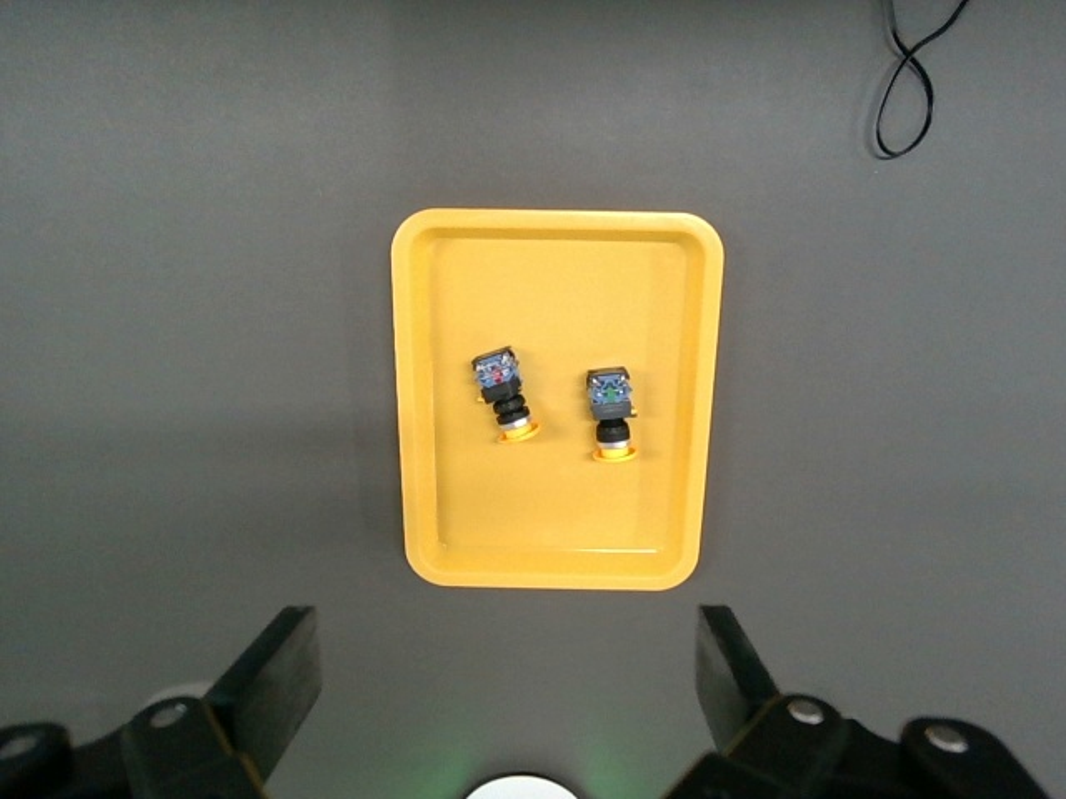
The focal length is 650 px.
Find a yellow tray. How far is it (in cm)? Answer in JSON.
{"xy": [583, 290], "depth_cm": 54.7}
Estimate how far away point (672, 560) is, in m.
0.592
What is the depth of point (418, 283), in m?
0.534
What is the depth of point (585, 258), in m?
0.540
